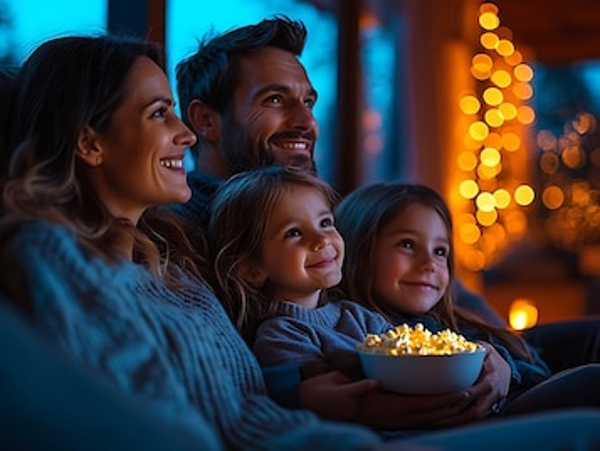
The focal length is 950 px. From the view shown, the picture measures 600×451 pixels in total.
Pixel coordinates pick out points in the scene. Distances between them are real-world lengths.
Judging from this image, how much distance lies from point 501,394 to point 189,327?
1.78 ft

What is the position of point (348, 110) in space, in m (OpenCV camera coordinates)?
(0.25, -0.58, 4.81)

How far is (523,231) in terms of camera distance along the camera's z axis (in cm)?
691

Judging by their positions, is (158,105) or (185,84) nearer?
(158,105)

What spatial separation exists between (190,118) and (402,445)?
1459mm

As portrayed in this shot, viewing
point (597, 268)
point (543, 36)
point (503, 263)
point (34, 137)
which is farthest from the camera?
point (543, 36)

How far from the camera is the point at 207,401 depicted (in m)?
1.28

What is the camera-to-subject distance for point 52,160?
139cm

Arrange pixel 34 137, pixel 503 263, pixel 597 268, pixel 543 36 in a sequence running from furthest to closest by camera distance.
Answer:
pixel 543 36 > pixel 597 268 > pixel 503 263 > pixel 34 137

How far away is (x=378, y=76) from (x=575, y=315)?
196 cm

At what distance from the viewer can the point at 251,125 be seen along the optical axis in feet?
7.34

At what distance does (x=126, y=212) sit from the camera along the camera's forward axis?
4.90 ft

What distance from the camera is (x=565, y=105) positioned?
346 inches

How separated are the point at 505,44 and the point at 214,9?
11.5ft

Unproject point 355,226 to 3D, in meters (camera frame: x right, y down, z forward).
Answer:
(0.11, 0.00, 1.94)

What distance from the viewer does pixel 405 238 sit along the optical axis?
189 cm

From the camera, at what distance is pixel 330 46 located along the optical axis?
4.79 m

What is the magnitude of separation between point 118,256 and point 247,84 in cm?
99

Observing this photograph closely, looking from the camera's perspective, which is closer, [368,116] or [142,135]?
[142,135]

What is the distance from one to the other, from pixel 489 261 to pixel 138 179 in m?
4.89

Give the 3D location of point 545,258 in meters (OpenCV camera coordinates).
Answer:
(1.24, 0.17, 4.76)

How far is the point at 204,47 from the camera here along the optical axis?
7.70ft

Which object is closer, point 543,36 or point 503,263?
point 503,263
